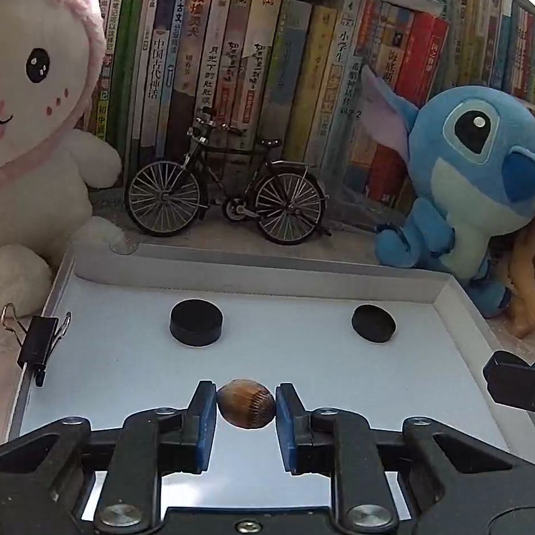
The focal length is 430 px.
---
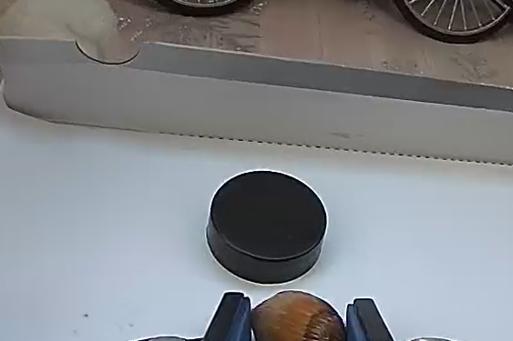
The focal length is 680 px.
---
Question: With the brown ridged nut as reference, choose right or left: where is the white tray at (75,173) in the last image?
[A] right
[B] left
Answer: B

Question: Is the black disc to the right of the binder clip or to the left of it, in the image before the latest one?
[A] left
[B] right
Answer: B

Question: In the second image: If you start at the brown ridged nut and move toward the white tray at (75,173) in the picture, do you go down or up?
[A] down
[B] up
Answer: B

